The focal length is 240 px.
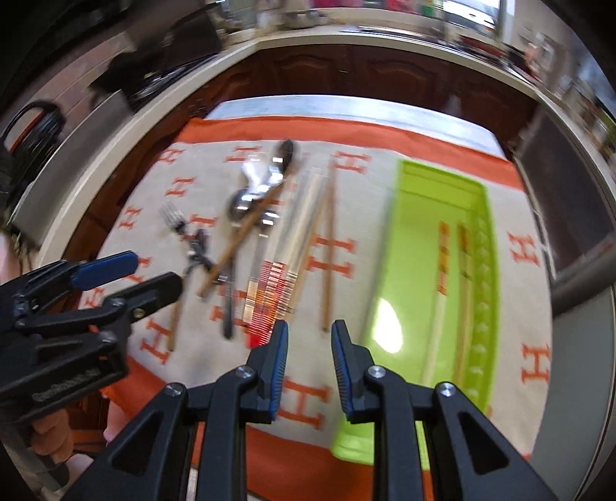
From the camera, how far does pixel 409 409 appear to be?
0.06 meters

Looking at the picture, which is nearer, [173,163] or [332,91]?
[173,163]

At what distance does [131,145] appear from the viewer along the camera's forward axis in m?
0.33

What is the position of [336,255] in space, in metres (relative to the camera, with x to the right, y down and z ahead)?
(0.028, -0.010, 0.241)

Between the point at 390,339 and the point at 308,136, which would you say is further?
the point at 308,136

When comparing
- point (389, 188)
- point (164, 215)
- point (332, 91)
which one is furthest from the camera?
point (332, 91)

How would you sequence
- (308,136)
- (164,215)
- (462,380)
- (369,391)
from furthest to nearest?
(308,136)
(164,215)
(462,380)
(369,391)

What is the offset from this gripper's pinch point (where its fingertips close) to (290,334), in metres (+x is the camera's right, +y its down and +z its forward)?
(-0.018, 0.027, 0.081)

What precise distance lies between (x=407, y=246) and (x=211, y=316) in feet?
0.72

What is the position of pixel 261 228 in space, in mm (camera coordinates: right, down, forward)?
(-54, -42, 265)

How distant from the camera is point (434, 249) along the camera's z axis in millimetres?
230

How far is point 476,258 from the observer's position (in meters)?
0.21

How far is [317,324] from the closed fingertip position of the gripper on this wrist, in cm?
8.5

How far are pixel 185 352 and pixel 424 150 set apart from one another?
42.3 cm

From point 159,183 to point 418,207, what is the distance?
0.41 metres

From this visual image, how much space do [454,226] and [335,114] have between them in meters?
0.30

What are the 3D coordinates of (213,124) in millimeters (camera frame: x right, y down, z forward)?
(-201, -295, 401)

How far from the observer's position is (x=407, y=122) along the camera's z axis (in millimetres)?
355

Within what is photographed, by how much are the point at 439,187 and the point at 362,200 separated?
100 mm

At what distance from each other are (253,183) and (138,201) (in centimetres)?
23.3

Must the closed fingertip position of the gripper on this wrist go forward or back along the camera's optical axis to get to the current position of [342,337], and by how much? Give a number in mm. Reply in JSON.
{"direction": "back", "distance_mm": 26}

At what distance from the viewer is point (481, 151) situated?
0.981 ft

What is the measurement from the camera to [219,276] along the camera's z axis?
0.24m

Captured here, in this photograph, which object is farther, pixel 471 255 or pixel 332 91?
pixel 332 91

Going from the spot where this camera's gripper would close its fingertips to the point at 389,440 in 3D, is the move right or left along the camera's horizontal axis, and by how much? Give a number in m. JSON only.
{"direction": "right", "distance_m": 0.020}

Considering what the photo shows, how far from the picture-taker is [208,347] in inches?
8.30

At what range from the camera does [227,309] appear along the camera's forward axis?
8.91 inches
